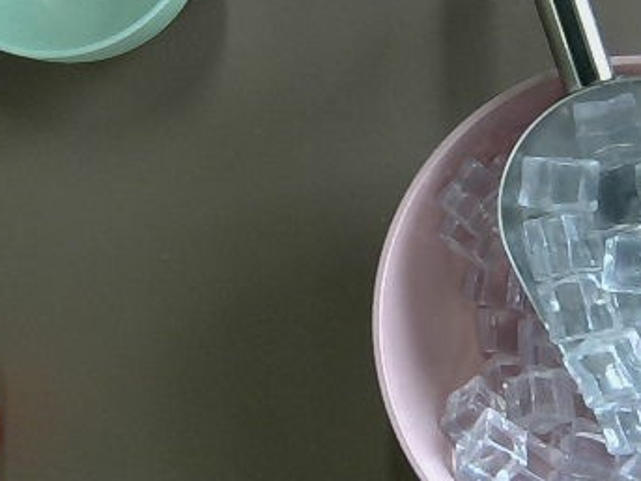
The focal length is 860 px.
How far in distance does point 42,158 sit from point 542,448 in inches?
11.12

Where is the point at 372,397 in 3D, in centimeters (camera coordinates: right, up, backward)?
(2.5, -7.5, -41.3)

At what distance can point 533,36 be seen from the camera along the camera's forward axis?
41.5 centimetres

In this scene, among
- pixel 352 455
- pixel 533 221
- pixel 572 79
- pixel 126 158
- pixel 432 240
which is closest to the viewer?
pixel 572 79

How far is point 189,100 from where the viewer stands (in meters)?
0.44

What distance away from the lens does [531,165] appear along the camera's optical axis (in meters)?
0.32

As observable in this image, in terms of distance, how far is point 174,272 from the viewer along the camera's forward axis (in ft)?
1.42

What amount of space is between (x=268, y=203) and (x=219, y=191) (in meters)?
0.03

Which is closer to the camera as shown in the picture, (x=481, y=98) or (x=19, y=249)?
(x=481, y=98)

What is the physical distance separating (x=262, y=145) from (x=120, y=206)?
0.254ft

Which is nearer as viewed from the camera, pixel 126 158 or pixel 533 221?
pixel 533 221

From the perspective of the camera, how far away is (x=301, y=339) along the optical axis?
0.42 meters

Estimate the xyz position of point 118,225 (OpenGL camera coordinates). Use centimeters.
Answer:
(-10.0, 0.8, -44.0)

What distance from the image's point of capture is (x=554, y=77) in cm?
31.6

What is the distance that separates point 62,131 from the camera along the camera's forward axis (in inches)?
17.68

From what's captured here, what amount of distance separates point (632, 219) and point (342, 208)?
0.15 metres

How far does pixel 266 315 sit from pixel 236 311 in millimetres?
15

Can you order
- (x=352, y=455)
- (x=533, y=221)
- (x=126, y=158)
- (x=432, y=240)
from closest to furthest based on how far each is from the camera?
(x=533, y=221), (x=432, y=240), (x=352, y=455), (x=126, y=158)

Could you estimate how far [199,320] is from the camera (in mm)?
430

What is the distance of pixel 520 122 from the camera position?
0.33 meters

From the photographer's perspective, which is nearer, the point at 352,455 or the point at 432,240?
the point at 432,240

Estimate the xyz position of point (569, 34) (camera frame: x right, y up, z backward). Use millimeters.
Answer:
(87, 72, -294)

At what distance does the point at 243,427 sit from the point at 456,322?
11.6 centimetres
